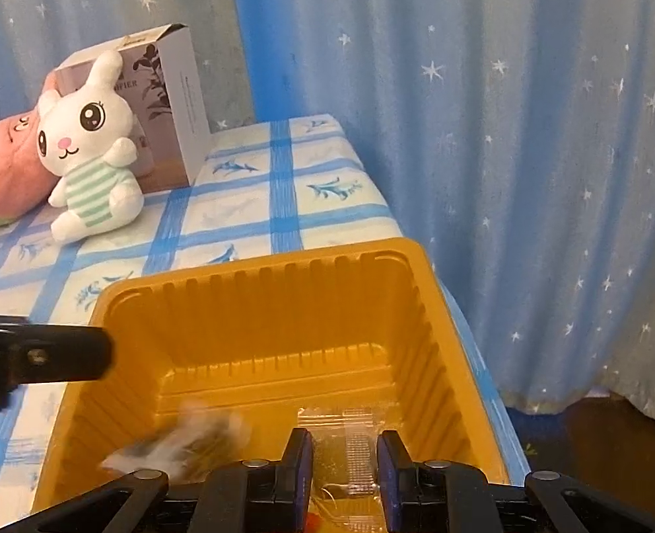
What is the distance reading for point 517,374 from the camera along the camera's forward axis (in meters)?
1.028

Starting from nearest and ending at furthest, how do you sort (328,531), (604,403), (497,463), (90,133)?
(497,463)
(328,531)
(90,133)
(604,403)

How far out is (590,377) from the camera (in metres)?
1.054

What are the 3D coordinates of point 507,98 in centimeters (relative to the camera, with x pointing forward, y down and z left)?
(63.6, -24.2, -24.8)

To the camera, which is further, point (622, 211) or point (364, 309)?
point (622, 211)

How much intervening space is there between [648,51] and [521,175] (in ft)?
0.993

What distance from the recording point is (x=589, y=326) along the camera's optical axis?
941 mm

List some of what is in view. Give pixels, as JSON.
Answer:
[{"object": "clear packet", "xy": [356, 462]}]

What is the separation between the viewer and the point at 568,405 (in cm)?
110.6

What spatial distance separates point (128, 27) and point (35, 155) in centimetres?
23.7

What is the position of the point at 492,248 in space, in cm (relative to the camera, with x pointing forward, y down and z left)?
(79.0, -3.4, -27.3)

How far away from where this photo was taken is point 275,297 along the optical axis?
12.64 inches

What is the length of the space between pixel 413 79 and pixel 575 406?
0.921 m

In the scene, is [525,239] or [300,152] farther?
[525,239]

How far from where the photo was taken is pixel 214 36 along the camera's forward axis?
66.2 centimetres

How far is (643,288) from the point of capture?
0.878 metres

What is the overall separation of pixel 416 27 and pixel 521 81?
0.165m

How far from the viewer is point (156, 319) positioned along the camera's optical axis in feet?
1.049
